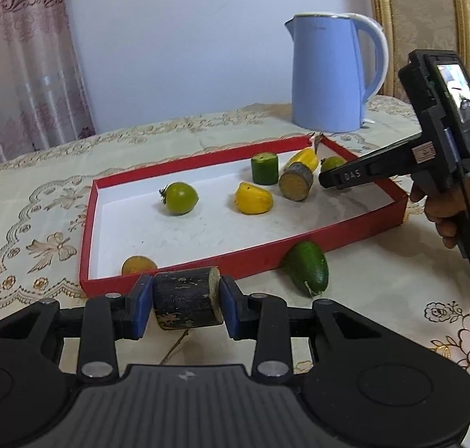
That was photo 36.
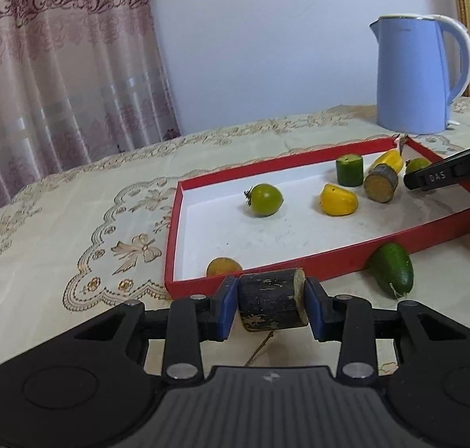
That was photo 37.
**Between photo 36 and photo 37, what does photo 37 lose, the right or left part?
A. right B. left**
A.

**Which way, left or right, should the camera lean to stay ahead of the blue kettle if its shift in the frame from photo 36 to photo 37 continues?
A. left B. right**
B.

